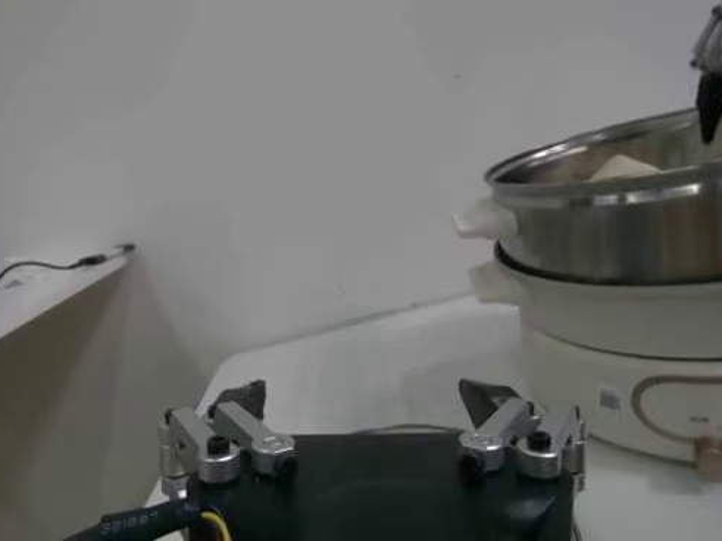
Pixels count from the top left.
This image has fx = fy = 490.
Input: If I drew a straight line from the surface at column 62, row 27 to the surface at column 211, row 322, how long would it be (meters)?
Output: 0.481 meters
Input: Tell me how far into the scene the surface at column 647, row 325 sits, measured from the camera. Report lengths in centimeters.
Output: 32.9 centimeters
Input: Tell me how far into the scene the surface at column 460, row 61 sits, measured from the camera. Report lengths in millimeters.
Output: 706 millimeters
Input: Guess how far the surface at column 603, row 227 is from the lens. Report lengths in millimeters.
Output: 328 millimeters
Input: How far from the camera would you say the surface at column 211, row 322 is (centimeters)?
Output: 79.2 centimeters
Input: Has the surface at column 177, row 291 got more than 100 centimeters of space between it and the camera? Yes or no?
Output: no
